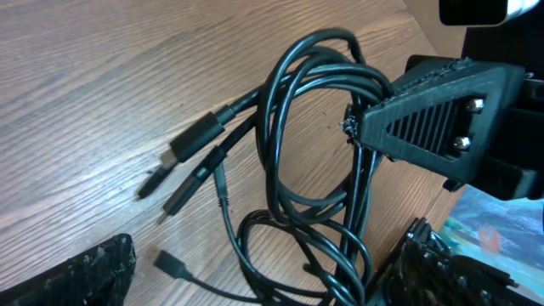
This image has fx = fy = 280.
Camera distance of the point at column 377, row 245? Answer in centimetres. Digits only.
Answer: 47.1
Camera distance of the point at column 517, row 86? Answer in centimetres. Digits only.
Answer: 14.1
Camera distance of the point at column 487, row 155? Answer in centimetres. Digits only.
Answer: 15.2
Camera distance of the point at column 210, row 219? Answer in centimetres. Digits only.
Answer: 36.1
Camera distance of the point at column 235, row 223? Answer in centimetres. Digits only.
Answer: 37.4
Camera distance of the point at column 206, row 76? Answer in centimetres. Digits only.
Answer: 41.1
